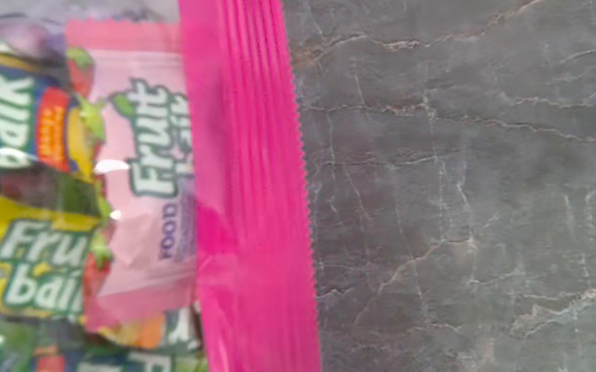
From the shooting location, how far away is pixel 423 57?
0.661ft

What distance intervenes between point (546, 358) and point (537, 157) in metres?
0.075

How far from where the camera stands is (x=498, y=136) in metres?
0.191

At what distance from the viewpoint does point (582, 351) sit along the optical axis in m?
0.176

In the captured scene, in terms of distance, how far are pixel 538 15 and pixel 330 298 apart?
0.460 ft

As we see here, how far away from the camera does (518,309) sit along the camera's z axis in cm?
18.3

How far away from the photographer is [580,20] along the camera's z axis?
0.188 metres

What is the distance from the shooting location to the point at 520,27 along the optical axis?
19.3cm

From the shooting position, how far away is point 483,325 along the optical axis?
7.31 inches

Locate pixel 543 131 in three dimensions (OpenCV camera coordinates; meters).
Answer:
(0.101, -0.020, 0.187)

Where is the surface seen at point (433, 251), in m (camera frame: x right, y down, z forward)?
(0.057, 0.025, 0.193)

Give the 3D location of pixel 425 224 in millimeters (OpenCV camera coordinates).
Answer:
(54, 15, 195)

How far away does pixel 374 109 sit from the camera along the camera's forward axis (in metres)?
0.204

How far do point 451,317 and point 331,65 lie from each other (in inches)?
4.44

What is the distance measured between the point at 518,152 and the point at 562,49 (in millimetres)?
43

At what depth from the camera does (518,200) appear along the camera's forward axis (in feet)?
0.614
